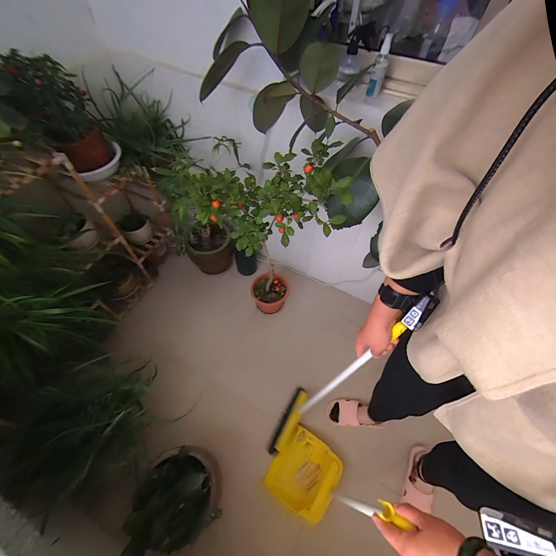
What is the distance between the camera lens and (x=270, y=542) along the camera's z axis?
1.009 m

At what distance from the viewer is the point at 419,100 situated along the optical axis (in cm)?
29.0

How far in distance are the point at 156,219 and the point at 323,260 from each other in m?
0.952

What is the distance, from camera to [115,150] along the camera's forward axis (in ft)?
3.443

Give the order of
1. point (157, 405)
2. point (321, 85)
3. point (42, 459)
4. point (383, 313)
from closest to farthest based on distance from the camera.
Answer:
point (383, 313)
point (321, 85)
point (42, 459)
point (157, 405)

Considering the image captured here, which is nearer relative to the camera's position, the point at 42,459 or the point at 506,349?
the point at 506,349

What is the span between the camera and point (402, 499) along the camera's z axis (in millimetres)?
962

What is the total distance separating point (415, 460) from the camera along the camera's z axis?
3.386 ft

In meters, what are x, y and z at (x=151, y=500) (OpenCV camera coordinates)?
(-0.347, 0.613, 0.706)

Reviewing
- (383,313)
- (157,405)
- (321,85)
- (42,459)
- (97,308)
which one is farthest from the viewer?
(97,308)

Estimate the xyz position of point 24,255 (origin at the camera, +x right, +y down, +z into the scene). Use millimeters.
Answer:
(-755, -66, 763)

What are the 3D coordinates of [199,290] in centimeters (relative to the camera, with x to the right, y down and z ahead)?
(-46.9, 7.4, 153.7)

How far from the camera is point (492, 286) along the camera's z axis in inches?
7.63

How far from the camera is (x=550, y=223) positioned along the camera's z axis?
16.6 centimetres

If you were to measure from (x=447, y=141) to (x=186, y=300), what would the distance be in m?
1.491

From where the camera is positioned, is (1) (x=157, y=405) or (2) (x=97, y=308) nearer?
(1) (x=157, y=405)

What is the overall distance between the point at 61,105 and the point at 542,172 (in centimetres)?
112.3

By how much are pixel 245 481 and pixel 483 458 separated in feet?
3.361

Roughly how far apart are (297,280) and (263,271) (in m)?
0.215

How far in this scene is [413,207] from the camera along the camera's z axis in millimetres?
258

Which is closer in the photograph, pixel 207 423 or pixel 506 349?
pixel 506 349

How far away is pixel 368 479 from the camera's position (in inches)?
39.74

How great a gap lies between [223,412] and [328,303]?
86.7 cm
